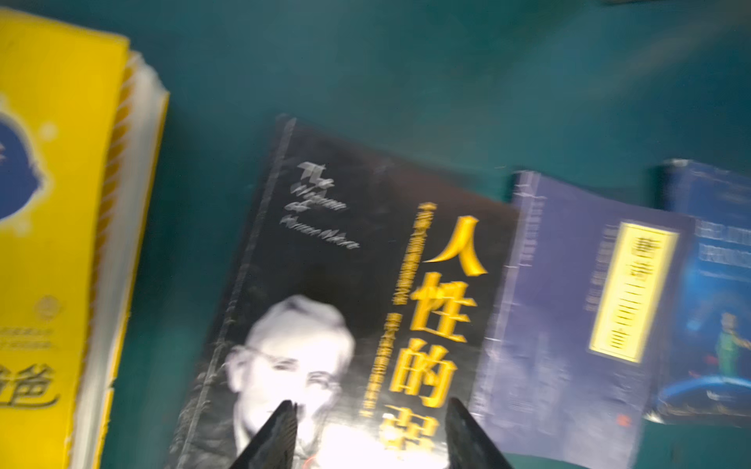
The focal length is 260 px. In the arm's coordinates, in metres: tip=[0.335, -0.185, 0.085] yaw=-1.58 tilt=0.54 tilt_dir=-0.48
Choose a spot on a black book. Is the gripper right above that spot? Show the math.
Black book: at (345, 264)
Where the gripper would land: (349, 340)
Error right in the image: about -0.002 m
Error up in the image: about 0.039 m
Image right, in the arm's axes = (cos(yaw), sin(yaw)) = (cos(-1.58), sin(-1.58)) = (-0.009, -1.000)
Image up, in the arm's axes = (-sin(yaw), cos(yaw)) = (1.000, -0.009)
Move = error right * image right + error up * image up = -0.002 * (-0.009, -1.000) + 0.039 * (1.000, -0.009) = (0.039, 0.002) m
Target = tip + move = (0.335, -0.185) + (0.039, 0.002) = (0.374, -0.183) m
Length of the move = sqrt(0.039^2 + 0.002^2) = 0.039 m
Lined up (within 0.02 m)? 0.039 >= 0.02, so no
